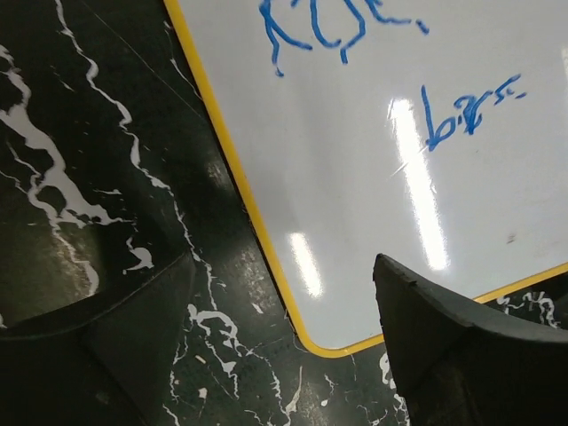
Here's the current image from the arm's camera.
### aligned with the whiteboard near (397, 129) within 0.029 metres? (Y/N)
N.

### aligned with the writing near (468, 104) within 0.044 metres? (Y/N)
N.

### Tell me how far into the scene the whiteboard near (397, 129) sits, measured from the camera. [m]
0.189 metres.

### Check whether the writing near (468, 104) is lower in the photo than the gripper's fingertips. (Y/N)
N.

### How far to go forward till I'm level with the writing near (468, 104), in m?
0.089 metres.

